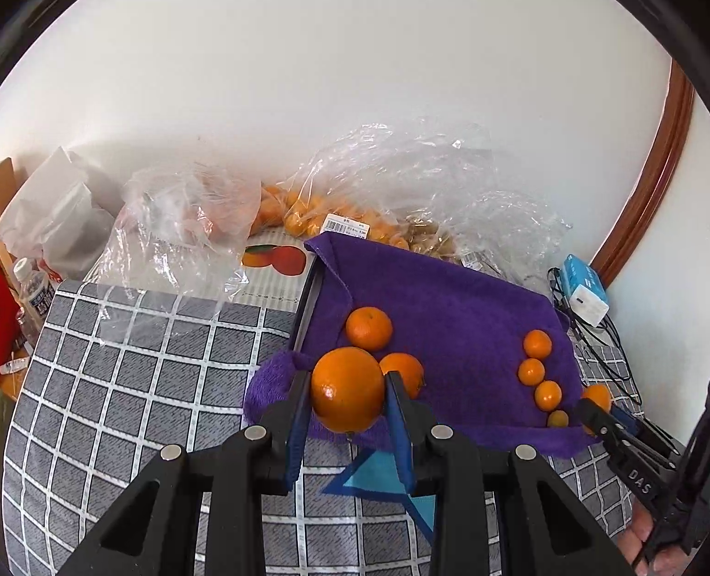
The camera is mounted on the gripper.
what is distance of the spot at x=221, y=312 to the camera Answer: About 24.0 cm
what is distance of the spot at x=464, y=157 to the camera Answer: About 37.1 cm
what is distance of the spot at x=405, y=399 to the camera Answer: About 9.3 cm
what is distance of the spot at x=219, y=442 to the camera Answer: About 16.3 cm
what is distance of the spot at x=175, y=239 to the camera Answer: About 24.7 cm
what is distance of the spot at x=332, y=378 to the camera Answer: About 10.1 cm
